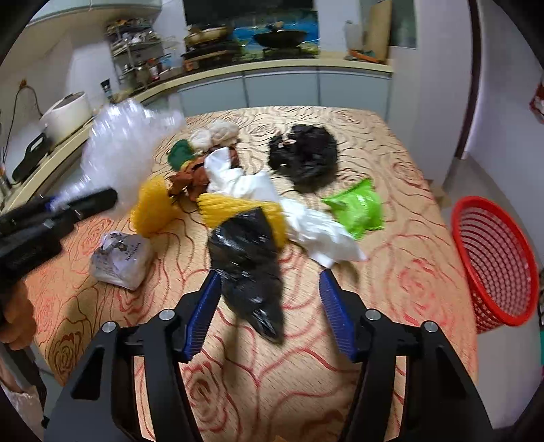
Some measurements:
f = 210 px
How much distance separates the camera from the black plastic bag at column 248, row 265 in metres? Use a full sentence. The scene depth at the black plastic bag at column 248, row 265 is 0.135 m.
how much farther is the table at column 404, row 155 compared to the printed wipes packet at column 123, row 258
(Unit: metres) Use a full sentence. Along the optical axis, the table at column 404, row 155 is offset behind the printed wipes packet at column 123, row 258 by 0.117 m.
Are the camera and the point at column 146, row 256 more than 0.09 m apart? Yes.
